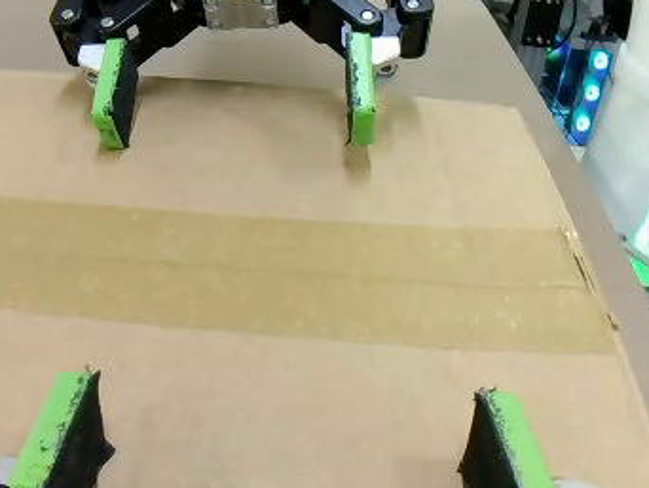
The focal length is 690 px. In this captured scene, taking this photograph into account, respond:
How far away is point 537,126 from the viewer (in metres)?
0.520

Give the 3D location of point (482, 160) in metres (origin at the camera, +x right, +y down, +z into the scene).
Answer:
(0.062, -0.032, 0.263)

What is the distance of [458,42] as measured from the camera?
631mm

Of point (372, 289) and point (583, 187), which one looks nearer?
point (372, 289)

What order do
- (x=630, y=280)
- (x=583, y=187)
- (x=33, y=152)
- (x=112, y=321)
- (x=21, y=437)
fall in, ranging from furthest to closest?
(x=583, y=187), (x=630, y=280), (x=33, y=152), (x=112, y=321), (x=21, y=437)

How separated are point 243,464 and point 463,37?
57.7cm

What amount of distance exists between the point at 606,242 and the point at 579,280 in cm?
22.1

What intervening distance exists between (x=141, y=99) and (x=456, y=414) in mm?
186

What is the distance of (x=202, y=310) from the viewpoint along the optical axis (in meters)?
0.181

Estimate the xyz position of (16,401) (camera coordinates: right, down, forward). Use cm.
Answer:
(-7.2, 3.8, 14.8)

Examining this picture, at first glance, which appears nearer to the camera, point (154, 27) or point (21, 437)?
point (21, 437)

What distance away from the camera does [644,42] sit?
55.6cm

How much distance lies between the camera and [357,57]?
24.4 centimetres

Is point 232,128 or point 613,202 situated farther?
point 613,202

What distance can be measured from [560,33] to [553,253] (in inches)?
70.18

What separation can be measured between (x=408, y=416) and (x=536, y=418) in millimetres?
33

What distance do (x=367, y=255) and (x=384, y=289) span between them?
0.015 metres

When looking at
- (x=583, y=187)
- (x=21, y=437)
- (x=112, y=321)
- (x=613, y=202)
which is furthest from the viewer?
(x=613, y=202)

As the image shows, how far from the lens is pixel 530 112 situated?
0.535 meters

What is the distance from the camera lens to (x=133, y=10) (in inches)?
9.93

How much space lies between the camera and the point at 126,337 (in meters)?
0.170

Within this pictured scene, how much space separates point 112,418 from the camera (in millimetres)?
150

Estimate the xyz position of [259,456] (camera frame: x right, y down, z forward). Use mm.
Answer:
(-14, 47, 147)
